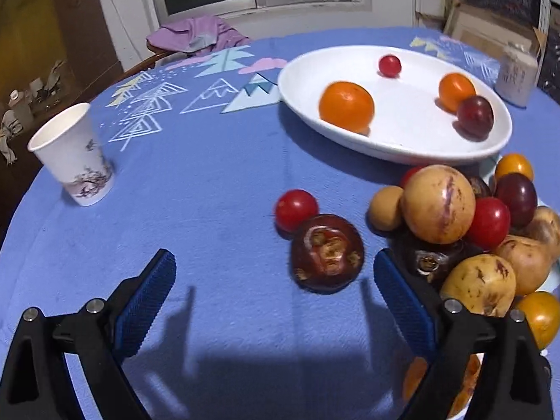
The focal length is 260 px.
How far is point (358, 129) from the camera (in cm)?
19.8
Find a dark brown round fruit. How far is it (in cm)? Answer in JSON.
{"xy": [328, 252], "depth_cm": 12.4}
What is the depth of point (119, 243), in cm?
17.3
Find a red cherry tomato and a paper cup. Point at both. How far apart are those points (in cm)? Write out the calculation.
Red cherry tomato: pixel (296, 209), depth: about 15.2 cm
Paper cup: pixel (74, 153), depth: about 17.4 cm
Difference in the image plane: about 19.0 cm
Depth difference = 17.4 - 15.2 = 2.2 cm
Straight-line distance = sqrt(difference in the image plane^2 + depth difference^2) = sqrt(19.0^2 + 2.2^2) = 19.1 cm
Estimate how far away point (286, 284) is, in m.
0.140
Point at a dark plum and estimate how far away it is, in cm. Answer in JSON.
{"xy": [475, 116], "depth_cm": 17.7}
